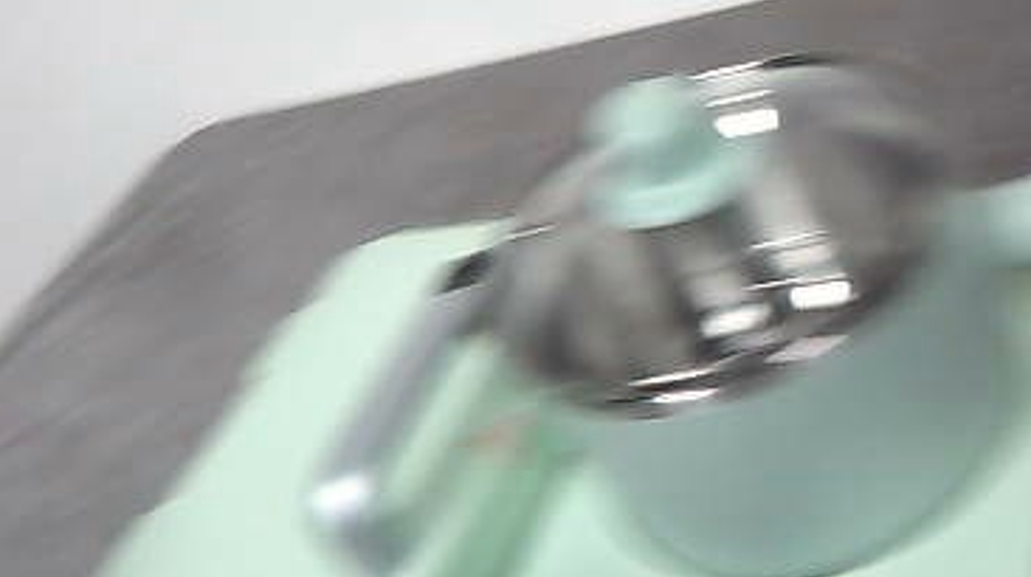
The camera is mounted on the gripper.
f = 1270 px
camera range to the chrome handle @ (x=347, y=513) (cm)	41.4
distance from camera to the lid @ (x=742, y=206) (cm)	37.9
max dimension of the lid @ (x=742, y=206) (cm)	14.6
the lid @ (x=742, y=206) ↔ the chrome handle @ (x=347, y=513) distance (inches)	6.3
